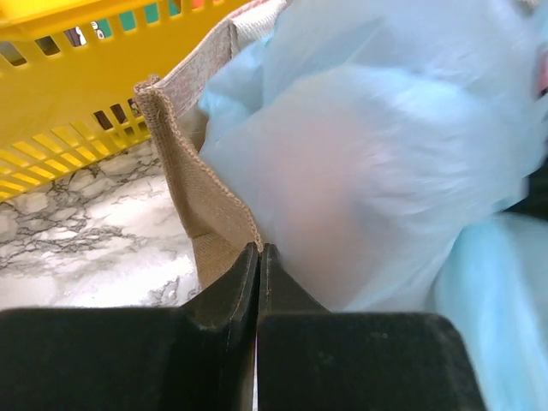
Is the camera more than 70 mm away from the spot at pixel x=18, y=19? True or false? true
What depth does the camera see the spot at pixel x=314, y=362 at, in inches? about 1.2 in
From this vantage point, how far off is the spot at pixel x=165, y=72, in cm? about 27.1 cm
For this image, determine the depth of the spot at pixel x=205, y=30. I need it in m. about 0.244 m
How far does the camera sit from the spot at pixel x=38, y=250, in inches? about 13.3 in
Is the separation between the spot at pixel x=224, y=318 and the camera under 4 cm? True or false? false
